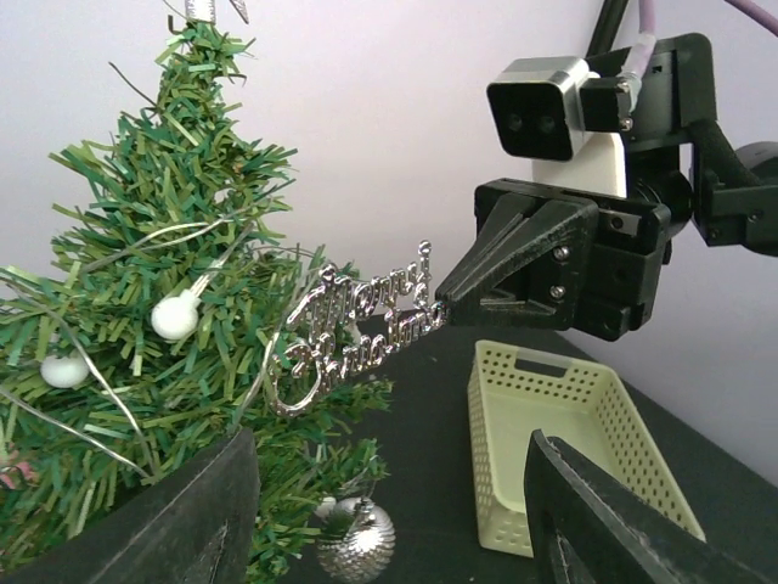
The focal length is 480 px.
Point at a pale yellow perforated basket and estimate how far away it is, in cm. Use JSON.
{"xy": [525, 389], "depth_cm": 72.3}
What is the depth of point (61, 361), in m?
0.17
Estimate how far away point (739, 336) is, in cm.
73.4
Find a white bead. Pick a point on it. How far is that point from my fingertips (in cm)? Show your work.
Where the fingertips would meet: at (394, 459), depth ≈ 9.6 cm
White bead: at (174, 316), depth ≈ 16.9 cm
Forward = object depth − fingertip depth = 16.9 − 9.6 = 7.3 cm
Right of the fingertips ≈ -7.8 cm
Down from the fingertips ≈ -2.5 cm
Straight-line distance = √(forward² + right² + down²) = √(7.3² + (-7.8)² + (-2.5)²) = 11.0 cm
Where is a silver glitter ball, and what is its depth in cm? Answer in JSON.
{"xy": [355, 548], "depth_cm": 27.0}
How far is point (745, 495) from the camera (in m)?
0.63
